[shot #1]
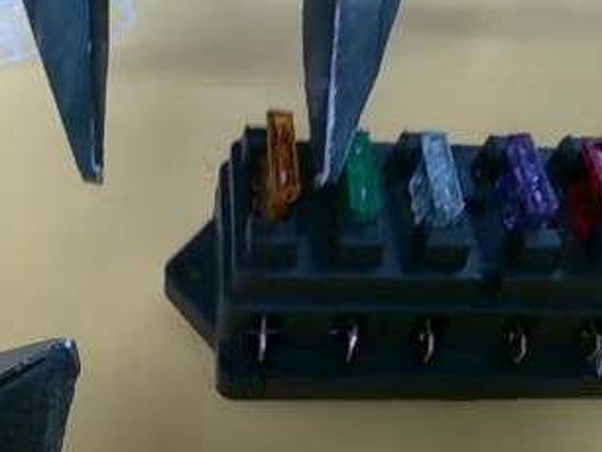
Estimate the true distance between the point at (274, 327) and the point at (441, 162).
4.7 cm.
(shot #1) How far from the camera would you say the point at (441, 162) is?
16.0 cm.
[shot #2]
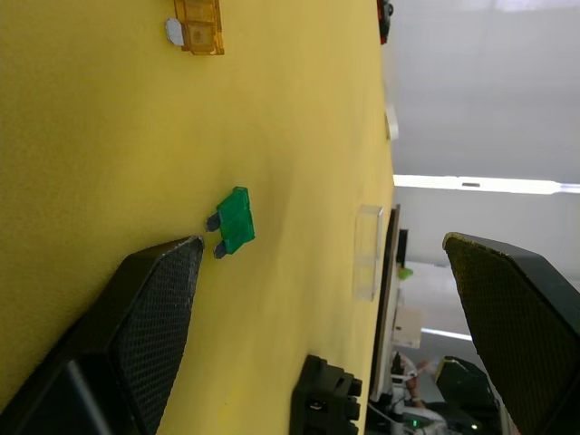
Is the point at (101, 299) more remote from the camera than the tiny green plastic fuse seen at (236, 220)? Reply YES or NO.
NO.
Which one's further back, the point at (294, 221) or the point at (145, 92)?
The point at (294, 221).
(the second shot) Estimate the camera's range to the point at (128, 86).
7.5 cm.
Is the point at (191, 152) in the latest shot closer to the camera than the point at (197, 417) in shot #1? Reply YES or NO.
YES.
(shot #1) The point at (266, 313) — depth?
15.1 cm.
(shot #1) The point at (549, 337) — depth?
16.1 cm.
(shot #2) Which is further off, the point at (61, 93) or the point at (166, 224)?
The point at (166, 224).
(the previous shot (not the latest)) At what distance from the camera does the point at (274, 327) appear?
15.5 cm.
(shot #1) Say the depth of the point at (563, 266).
15.5 cm.
